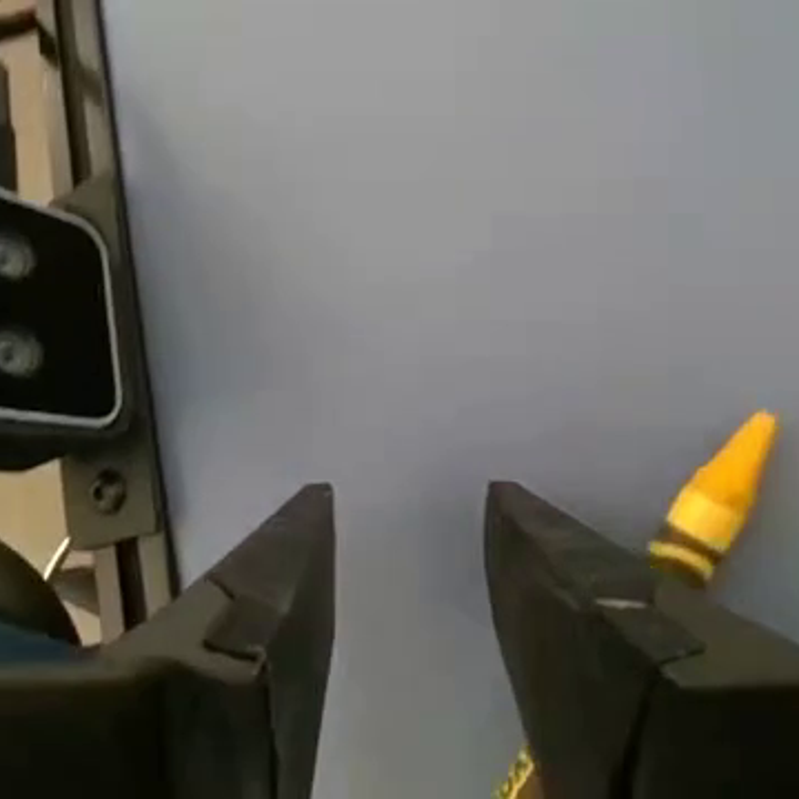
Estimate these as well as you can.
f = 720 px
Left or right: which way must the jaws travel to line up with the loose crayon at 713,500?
right

